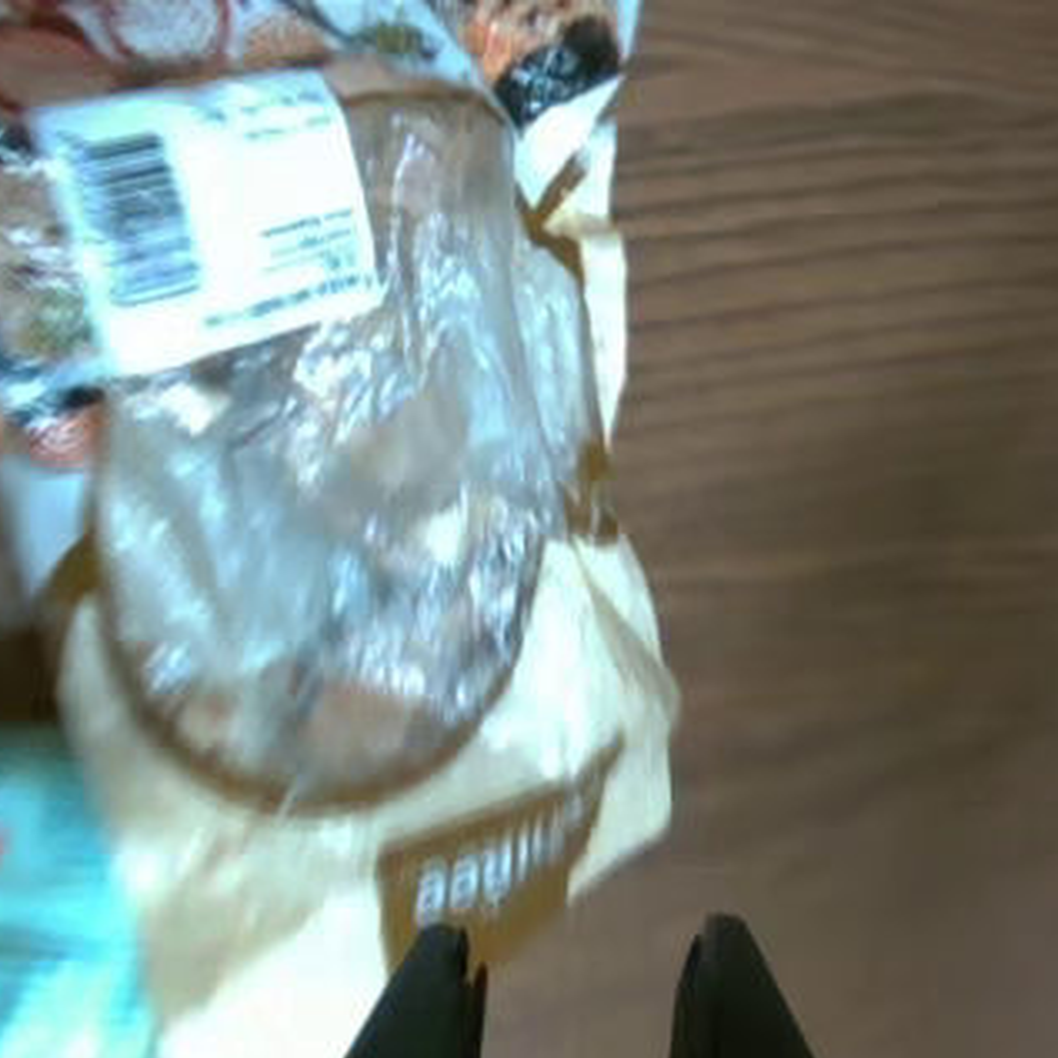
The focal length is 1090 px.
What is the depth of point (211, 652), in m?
0.20
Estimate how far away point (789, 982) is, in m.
0.35
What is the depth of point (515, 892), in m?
0.23
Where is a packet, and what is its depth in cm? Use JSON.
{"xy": [261, 332], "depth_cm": 17.9}
